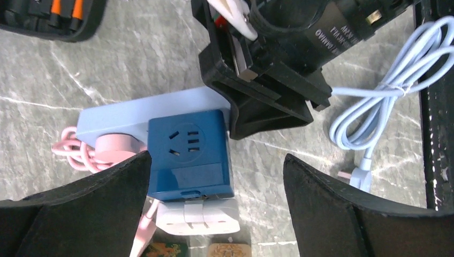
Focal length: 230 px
1. Which side should I shove the pale blue power strip from, left or right, so it slides out of the frame across the more distant side edge?
left
2. Would a small rightward shift of the gripper, as seen by the wrist camera, take it toward or away from the pale blue power strip?
away from
